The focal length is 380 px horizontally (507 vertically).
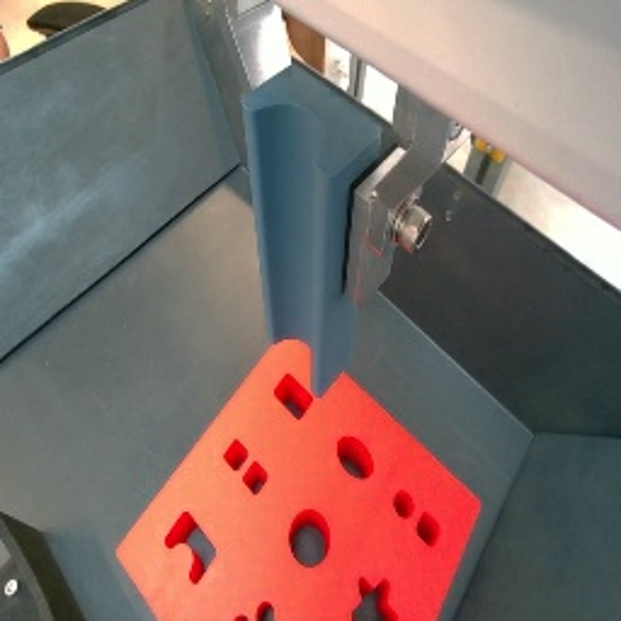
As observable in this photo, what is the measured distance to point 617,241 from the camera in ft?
2.03

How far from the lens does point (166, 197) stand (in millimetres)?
536

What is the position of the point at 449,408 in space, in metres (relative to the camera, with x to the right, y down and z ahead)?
(0.169, 0.085, 0.434)

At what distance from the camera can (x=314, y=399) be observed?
381 mm

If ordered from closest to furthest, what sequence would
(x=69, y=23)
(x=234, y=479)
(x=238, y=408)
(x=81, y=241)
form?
(x=234, y=479) → (x=238, y=408) → (x=81, y=241) → (x=69, y=23)

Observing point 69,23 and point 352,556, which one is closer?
point 352,556

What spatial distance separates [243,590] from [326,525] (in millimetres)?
80

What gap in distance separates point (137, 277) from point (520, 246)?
1.483ft

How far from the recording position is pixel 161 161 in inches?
20.92

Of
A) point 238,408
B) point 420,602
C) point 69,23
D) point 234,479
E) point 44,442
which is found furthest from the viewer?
point 69,23

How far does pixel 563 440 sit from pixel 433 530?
0.17 meters

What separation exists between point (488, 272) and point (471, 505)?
0.18 m

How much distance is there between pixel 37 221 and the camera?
456 mm

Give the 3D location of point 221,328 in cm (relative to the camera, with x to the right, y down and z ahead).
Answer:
(-10.1, 1.7, 47.2)

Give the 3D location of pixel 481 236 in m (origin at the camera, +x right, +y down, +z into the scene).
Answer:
(0.183, -0.057, 0.386)

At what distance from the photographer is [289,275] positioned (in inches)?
6.46

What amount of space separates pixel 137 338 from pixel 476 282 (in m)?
0.40

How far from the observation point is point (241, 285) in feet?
1.64

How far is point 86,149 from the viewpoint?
48.3cm

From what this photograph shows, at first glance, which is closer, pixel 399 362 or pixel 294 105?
pixel 294 105

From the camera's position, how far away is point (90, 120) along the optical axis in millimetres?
486

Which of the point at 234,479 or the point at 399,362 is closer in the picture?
the point at 234,479

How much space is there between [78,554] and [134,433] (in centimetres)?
9.7
